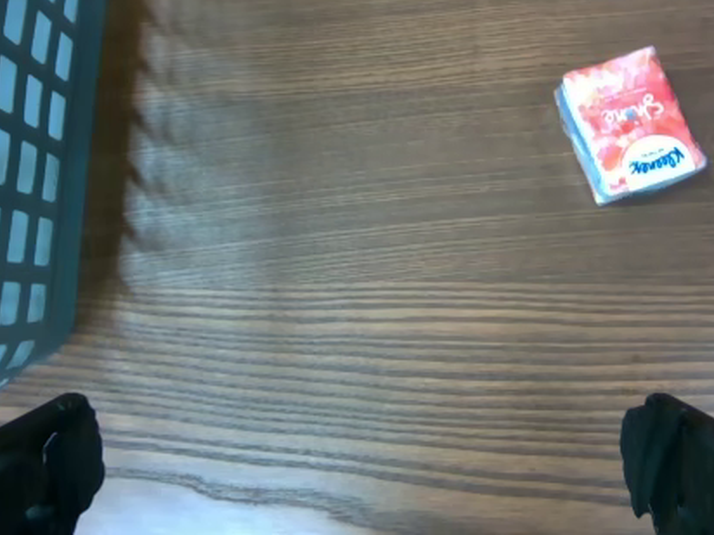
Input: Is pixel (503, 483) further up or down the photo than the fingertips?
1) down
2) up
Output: 1
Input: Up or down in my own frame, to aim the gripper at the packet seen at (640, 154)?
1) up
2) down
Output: 2
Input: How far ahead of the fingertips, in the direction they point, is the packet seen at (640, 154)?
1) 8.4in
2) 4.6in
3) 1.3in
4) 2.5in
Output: 1
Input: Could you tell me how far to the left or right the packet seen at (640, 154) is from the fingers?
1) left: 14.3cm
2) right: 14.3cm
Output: 2
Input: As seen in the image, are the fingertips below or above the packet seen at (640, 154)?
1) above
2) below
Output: 2
